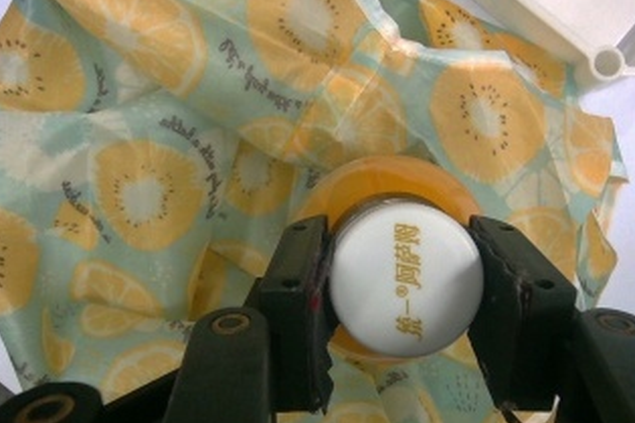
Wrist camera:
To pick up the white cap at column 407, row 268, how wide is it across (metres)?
0.032 metres
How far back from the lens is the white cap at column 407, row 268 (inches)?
3.6 inches
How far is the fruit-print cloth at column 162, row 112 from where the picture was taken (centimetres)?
17.0 centimetres
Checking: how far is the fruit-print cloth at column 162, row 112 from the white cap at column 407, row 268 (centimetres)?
12.9 centimetres
